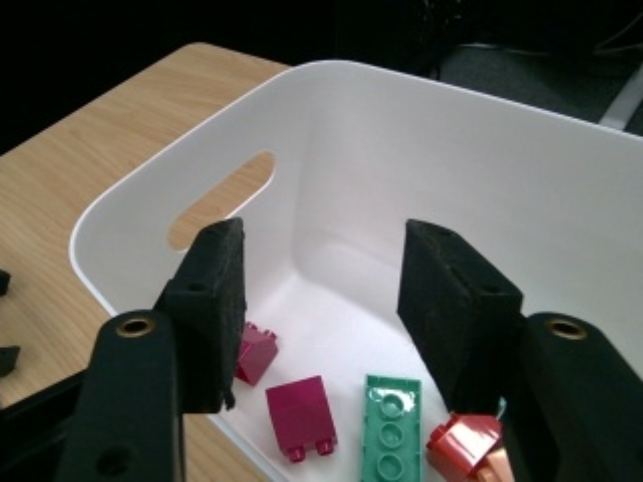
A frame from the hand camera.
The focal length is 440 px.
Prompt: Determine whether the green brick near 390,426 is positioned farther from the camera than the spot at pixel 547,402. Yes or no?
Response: Yes.

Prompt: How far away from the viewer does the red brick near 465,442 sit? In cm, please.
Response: Roughly 21.9 cm.

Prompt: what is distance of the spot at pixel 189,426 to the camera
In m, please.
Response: Roughly 0.263 m.

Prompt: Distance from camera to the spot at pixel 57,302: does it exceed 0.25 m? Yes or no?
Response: Yes.

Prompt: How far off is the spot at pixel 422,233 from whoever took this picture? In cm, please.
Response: Roughly 9.8 cm.

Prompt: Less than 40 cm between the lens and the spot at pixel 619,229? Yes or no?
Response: Yes.

